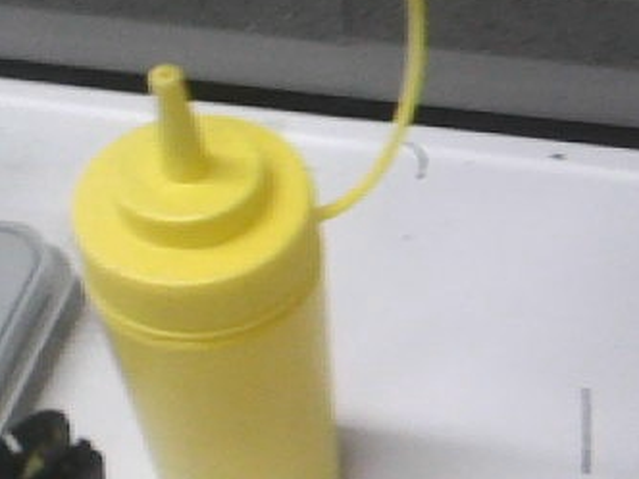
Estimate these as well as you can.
the spot at (530, 216) z-depth:
45 cm.
the spot at (616, 333) depth:
40 cm.
farther object (the spot at (101, 274) | the spot at (368, 387)):
The spot at (368, 387).
